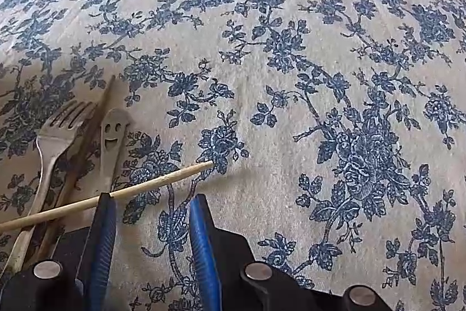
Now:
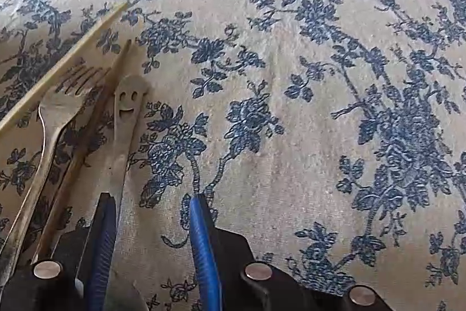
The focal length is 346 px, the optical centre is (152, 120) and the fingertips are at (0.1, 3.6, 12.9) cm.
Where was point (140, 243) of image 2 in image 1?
[123, 253]
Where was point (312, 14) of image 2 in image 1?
[279, 45]
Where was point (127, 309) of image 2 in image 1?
[112, 309]
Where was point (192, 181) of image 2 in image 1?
[168, 200]
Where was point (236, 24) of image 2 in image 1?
[209, 58]
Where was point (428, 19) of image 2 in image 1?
[393, 41]
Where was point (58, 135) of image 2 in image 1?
[54, 164]
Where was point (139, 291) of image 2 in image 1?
[123, 293]
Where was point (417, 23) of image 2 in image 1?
[382, 46]
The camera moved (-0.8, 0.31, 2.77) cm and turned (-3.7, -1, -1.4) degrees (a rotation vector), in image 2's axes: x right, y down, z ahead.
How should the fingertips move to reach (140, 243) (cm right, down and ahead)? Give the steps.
Match in image 1: (123, 253)
Lens distortion: too large to triangulate
Depth ≈ 14.8 cm
Right of the camera ≈ -0.5 cm
Down from the camera ≈ 5.5 cm
From the fingertips = (right, down, depth) − fingertips = (-0.5, 5.5, 14.8) − (0.1, 3.6, 12.9) = (-0.6, 1.9, 1.9) cm
Between the fingers? no
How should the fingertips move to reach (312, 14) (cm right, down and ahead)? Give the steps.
Match in image 1: (279, 45)
Lens distortion: too large to triangulate
Depth ≈ 21.7 cm
Right of the camera ≈ 11.3 cm
Down from the camera ≈ -7.5 cm
From the fingertips = (right, down, depth) − fingertips = (11.3, -7.5, 21.7) − (0.1, 3.6, 12.9) = (11.2, -11.1, 8.8) cm
Between the fingers? no
